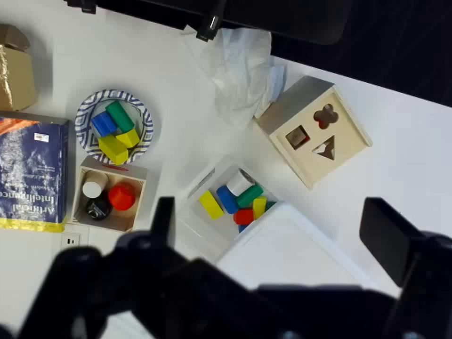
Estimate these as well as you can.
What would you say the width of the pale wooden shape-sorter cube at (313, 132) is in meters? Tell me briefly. About 0.142 meters across.
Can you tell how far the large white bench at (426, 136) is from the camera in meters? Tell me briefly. About 0.771 meters from the camera.
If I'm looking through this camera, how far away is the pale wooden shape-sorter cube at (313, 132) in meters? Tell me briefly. About 0.623 meters from the camera.
